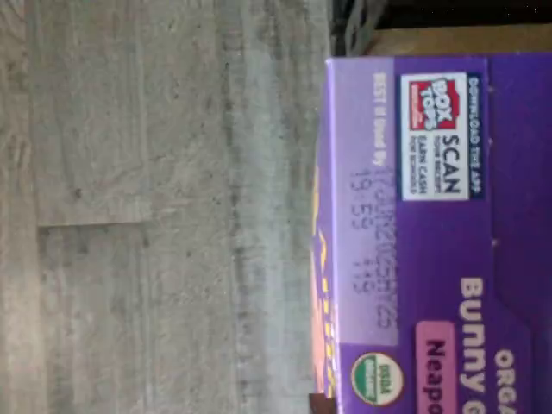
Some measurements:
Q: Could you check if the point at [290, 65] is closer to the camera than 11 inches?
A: no
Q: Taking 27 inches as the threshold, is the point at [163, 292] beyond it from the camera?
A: no
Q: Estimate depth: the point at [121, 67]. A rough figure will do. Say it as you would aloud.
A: fifteen inches
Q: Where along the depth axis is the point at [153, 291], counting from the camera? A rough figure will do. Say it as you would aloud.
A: fifteen inches
